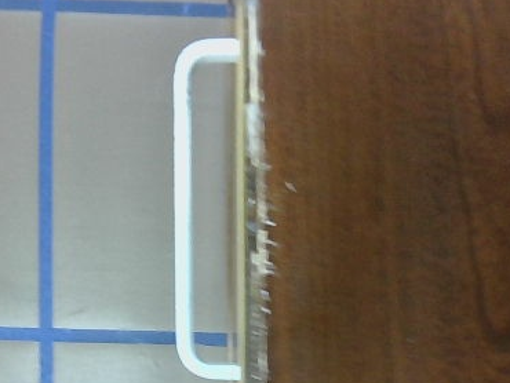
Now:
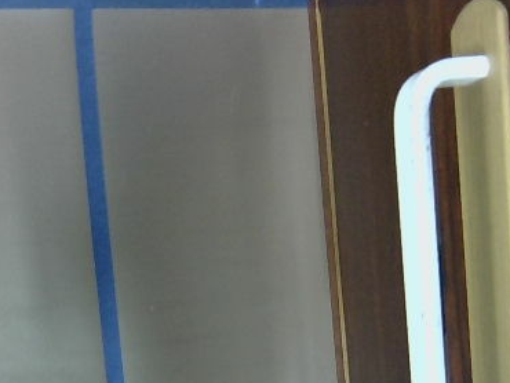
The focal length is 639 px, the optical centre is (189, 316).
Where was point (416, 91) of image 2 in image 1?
[188, 65]
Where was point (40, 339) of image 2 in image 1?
out of view
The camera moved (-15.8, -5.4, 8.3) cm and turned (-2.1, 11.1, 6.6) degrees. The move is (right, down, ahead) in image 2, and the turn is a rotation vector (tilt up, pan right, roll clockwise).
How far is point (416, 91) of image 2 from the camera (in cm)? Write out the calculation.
Same point in image 1: (188, 65)
Lens distortion: small
Corrected for the turn = (188, 65) rotated by (2.1, -11.1, -6.6) degrees = (30, 40)
Shift in x = 30 - 416 = -386 px
Pixels from centre = 30 - 189 = -159 px
Depth = (focal length · move right - pixels from centre · move ahead) / shift = (639 · (-15.8) - (-159) · 8.3) / (-386) = (-10096.2 - (-1319.7)) / (-386) = -8776.5 / (-386) = 22.7 cm
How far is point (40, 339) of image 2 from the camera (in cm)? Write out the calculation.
Same point in image 1: out of view, so can't triangulate
Estimated depth ≈ 35.6 cm
